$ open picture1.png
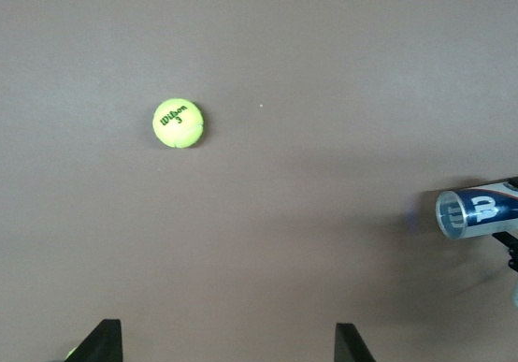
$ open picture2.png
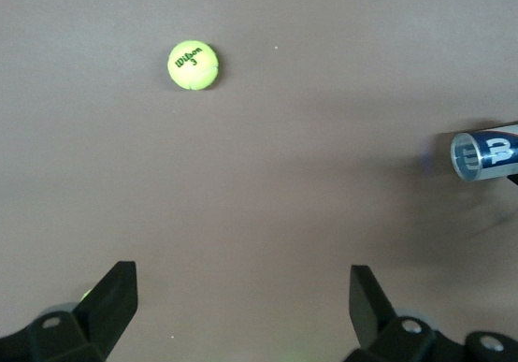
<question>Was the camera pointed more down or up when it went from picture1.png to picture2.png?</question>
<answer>down</answer>
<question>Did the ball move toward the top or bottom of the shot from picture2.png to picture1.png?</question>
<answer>bottom</answer>
